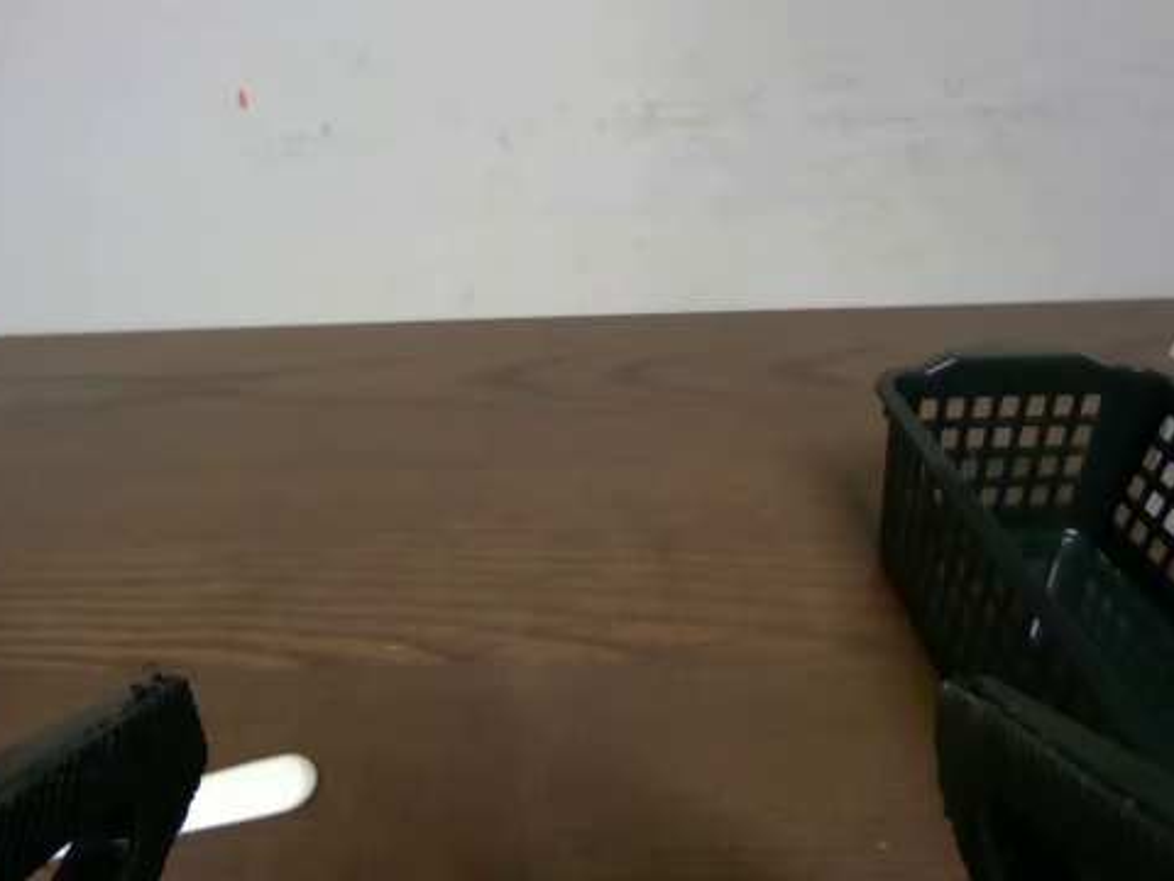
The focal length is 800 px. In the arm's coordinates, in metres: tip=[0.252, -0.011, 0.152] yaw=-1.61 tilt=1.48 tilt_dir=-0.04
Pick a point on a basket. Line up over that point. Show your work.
Basket: at (1109, 527)
Where the gripper would land: below the picture
Error right in the picture ≈ 0.249 m
Error up in the picture ≈ 0.221 m
Picture right, in the arm's axes = (cos(yaw), sin(yaw)) = (cos(-1.61), sin(-1.61)) = (-0.039, -0.999)
Picture up, in the arm's axes = (-sin(yaw), cos(yaw)) = (0.999, -0.039)
Move = error right · picture right + error up · picture up = 0.249 · (-0.039, -0.999) + 0.221 · (0.999, -0.039) = (0.211, -0.257) m
Goal = tip + move = (0.252, -0.011) + (0.211, -0.257) = (0.463, -0.268) m
Distance to move = √(0.211² + (-0.257)²) = 0.333 m
Lined up before the move (within 0.02 m)? 0.333 ≥ 0.02, so no
